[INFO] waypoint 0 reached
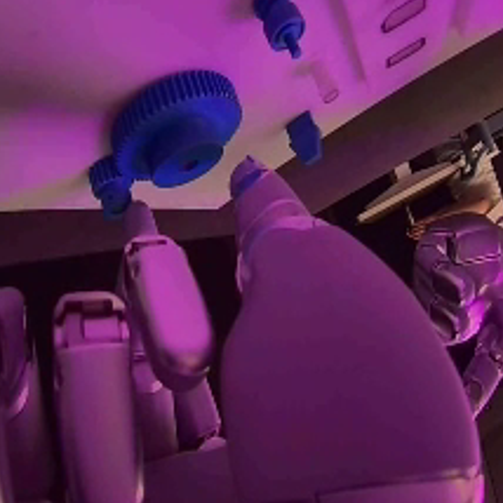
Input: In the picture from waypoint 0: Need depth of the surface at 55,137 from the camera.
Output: 4.2 inches
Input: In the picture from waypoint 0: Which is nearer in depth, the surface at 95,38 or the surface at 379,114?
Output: the surface at 95,38
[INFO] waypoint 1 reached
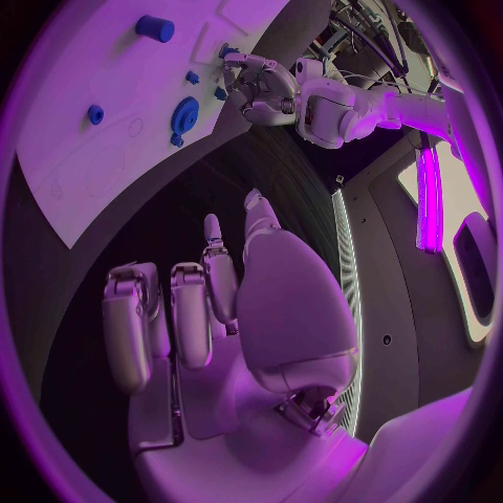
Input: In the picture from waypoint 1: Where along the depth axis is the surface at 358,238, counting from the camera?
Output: 60.0 inches
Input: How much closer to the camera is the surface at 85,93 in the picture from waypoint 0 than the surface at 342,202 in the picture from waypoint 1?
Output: 84.0 inches
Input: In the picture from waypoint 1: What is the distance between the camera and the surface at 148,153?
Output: 7.1 inches
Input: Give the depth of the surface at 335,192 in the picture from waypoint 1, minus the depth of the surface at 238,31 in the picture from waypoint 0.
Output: 97.4 inches
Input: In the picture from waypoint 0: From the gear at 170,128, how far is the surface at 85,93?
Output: 1.4 inches
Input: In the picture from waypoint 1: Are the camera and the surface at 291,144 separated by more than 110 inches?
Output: no
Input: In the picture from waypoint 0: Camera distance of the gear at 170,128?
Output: 4.7 inches
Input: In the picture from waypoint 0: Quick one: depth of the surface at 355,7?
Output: 4.2 inches
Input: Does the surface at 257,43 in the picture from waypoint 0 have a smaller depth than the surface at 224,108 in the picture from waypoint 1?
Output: yes
